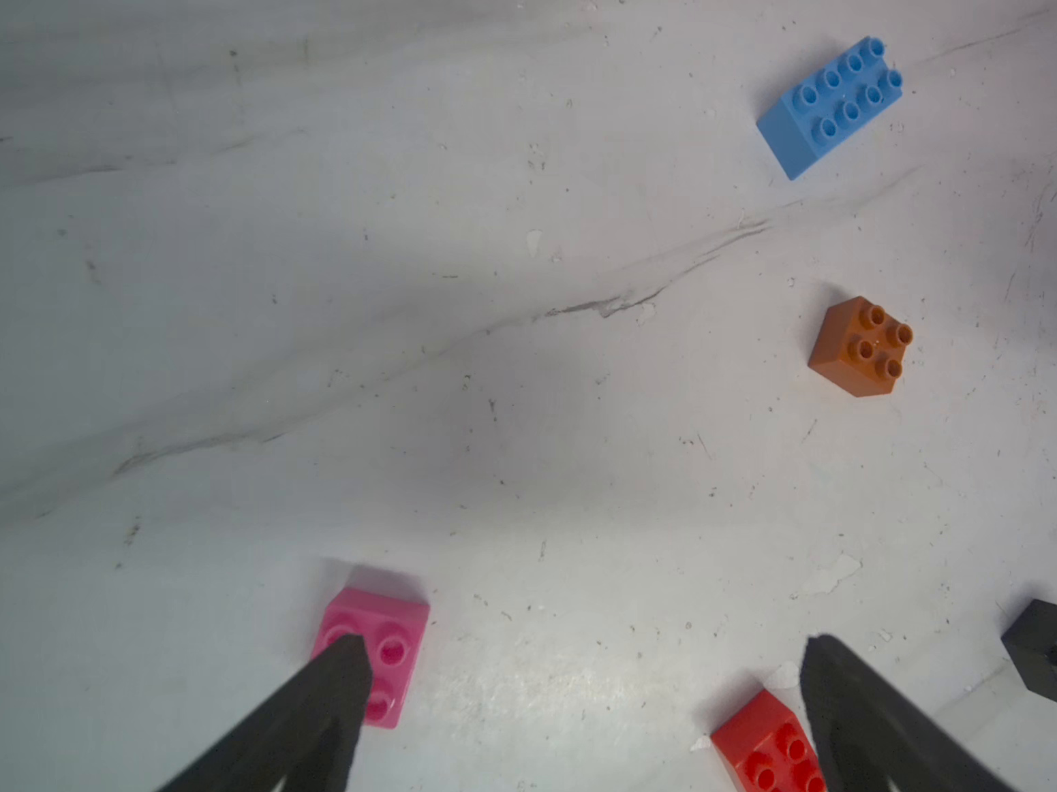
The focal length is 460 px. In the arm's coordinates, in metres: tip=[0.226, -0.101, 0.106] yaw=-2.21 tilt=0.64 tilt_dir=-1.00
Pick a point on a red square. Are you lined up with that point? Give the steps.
Red square: at (770, 752)
Where the gripper would land, going straight down: (535, 569)
Offset right in the image ≈ 0.090 m
Offset up in the image ≈ -0.065 m
Image right, in the arm's axes = (cos(yaw), sin(yaw)) = (cos(-2.21), sin(-2.21)) = (-0.597, -0.803)
Image up, in the arm's axes = (-sin(yaw), cos(yaw)) = (0.803, -0.597)
Move = offset right * image right + offset up * image up = 0.090 * (-0.597, -0.803) + (-0.065) * (0.803, -0.597) = (-0.106, -0.033) m
Target = tip + move = (0.226, -0.101) + (-0.106, -0.033) = (0.120, -0.134) m
Length of the move = sqrt((-0.106)^2 + (-0.033)^2) = 0.111 m
Lined up (within 0.02 m)? 0.111 >= 0.02, so no
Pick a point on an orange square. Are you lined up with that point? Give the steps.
Orange square: at (863, 346)
Where the gripper would land, going straight down: (535, 569)
Offset right in the image ≈ 0.141 m
Offset up in the image ≈ 0.086 m
Image right, in the arm's axes = (cos(yaw), sin(yaw)) = (cos(-2.21), sin(-2.21)) = (-0.597, -0.803)
Image up, in the arm's axes = (-sin(yaw), cos(yaw)) = (0.803, -0.597)
Move = offset right * image right + offset up * image up = 0.141 * (-0.597, -0.803) + 0.086 * (0.803, -0.597) = (-0.015, -0.165) m
Target = tip + move = (0.226, -0.101) + (-0.015, -0.165) = (0.211, -0.266) m
Length of the move = sqrt((-0.015)^2 + (-0.165)^2) = 0.166 m
Lined up (within 0.02 m)? 0.166 >= 0.02, so no
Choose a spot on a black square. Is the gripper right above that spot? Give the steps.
Black square: at (1055, 652)
Where the gripper would land, going straight down: (535, 569)
Offset right in the image ≈ 0.247 m
Offset up in the image ≈ -0.046 m
Image right, in the arm's axes = (cos(yaw), sin(yaw)) = (cos(-2.21), sin(-2.21)) = (-0.597, -0.803)
Image up, in the arm's axes = (-sin(yaw), cos(yaw)) = (0.803, -0.597)
Move = offset right * image right + offset up * image up = 0.247 * (-0.597, -0.803) + (-0.046) * (0.803, -0.597) = (-0.184, -0.171) m
Target = tip + move = (0.226, -0.101) + (-0.184, -0.171) = (0.042, -0.272) m
Length of the move = sqrt((-0.184)^2 + (-0.171)^2) = 0.251 m
Lined up (within 0.02 m)? 0.251 >= 0.02, so no
